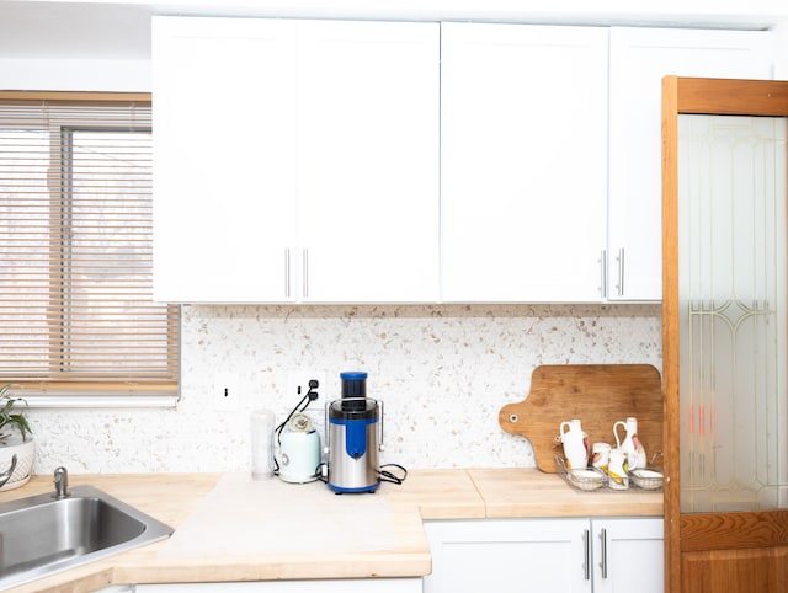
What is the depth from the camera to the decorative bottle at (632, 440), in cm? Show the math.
Edges: (626, 417), (640, 468)
True size parallel to the image plane ≈ 18.0 cm
Size in the image = √((640 - 626)² + (468 - 417)²) = 53 px
Focal length ≈ 550 px
Distance = focal length · true size / size in the image = 550 · 18.0 / 53 = 186.8 cm
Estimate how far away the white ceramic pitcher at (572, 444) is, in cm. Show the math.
Edges: (569, 420), (580, 469)
True size parallel to the image plane ≈ 17.4 cm
Size in the image = √((580 - 569)² + (469 - 420)²) = 50 px
Distance = focal length · true size / size in the image = 550 · 17.4 / 50 = 191.4 cm
